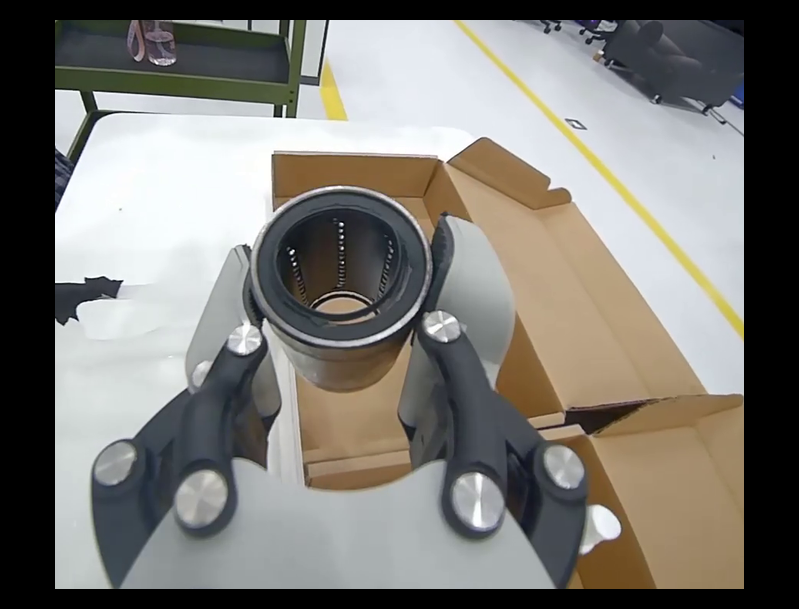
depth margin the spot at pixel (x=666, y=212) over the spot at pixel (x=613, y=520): 1.73 m.
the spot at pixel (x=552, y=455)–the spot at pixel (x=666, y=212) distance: 2.34 m.
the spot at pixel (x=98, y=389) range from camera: 0.29 m.
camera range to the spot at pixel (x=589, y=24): 3.78 m.
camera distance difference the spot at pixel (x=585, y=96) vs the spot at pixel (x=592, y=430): 2.31 m.
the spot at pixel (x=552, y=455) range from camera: 0.08 m.
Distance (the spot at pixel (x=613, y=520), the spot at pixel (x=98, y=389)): 0.37 m.
